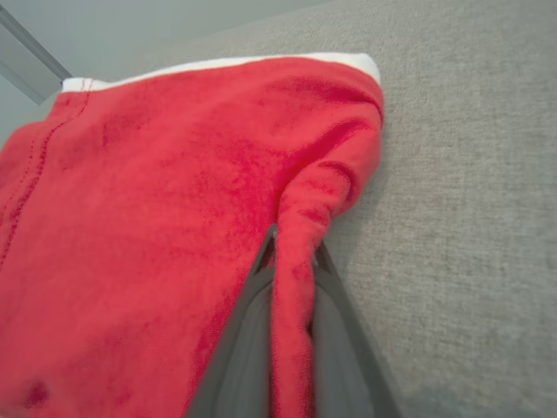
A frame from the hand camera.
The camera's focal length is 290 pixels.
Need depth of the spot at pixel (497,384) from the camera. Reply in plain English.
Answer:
The distance from the camera to the spot at pixel (497,384) is 6.8 centimetres.
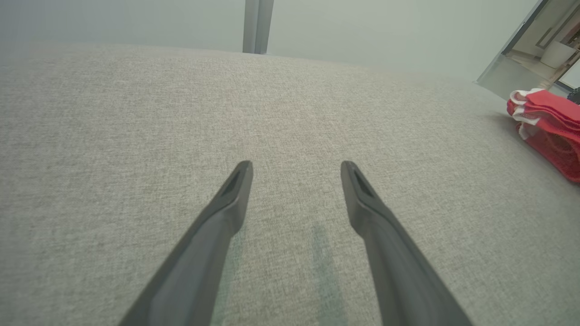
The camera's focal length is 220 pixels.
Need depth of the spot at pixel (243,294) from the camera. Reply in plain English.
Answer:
The distance from the camera to the spot at pixel (243,294) is 9.9 centimetres.
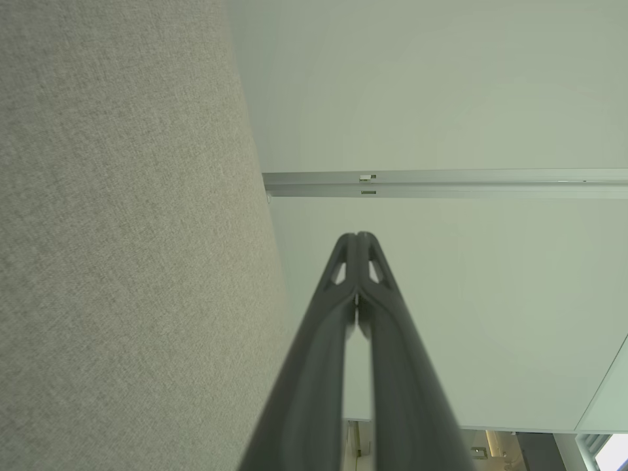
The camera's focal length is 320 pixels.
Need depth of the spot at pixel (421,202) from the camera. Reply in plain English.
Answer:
The distance from the camera to the spot at pixel (421,202) is 67.4 centimetres.
